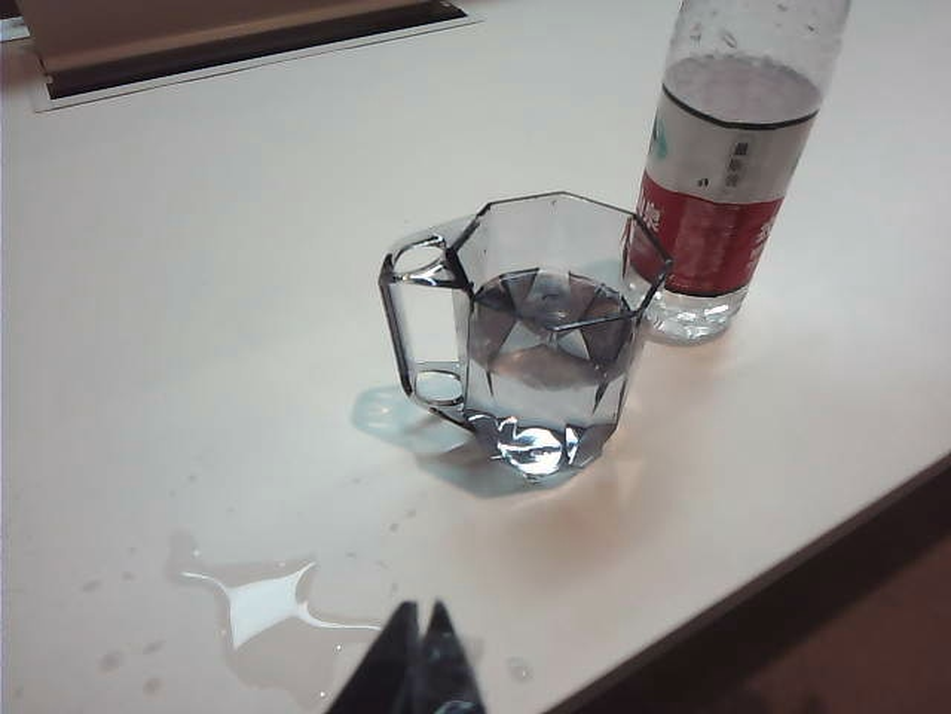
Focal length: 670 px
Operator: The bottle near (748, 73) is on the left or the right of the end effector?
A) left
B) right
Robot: B
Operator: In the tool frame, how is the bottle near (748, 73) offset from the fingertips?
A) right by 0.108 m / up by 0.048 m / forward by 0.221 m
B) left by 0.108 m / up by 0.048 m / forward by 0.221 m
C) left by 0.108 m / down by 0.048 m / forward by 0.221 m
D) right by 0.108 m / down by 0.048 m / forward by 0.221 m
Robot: A
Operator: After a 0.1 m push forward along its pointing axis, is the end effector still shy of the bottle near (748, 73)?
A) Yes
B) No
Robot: A
